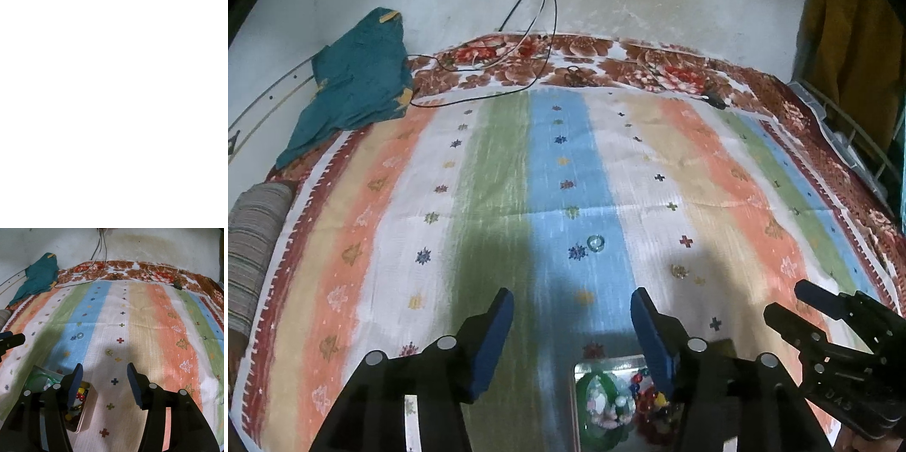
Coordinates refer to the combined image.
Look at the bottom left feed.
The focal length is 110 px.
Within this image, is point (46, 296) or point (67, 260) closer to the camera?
point (46, 296)

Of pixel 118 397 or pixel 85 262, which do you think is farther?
pixel 85 262

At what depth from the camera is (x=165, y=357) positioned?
0.812ft

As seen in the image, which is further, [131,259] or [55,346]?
[131,259]

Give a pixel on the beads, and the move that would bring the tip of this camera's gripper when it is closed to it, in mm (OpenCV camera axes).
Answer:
(81, 391), offset (-58, 70, 66)

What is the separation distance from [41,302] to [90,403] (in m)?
0.612

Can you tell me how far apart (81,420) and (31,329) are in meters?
0.407

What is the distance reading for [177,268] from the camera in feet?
2.092

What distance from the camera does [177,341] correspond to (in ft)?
0.901

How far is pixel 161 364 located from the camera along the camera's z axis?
23.7 centimetres

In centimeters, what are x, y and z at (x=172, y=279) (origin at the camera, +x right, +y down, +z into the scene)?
(44.0, -42.9, 57.5)

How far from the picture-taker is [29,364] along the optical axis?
24.3 cm

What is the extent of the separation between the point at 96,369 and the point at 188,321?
1.232ft

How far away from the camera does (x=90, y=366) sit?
24.6 centimetres

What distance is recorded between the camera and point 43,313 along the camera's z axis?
1.363ft

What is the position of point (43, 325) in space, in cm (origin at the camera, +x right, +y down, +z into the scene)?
(-27.2, -5.9, 35.5)

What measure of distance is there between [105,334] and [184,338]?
0.818ft

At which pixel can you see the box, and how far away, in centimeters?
[88, 401], 14.1 centimeters

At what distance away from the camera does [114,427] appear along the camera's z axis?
0.491 ft
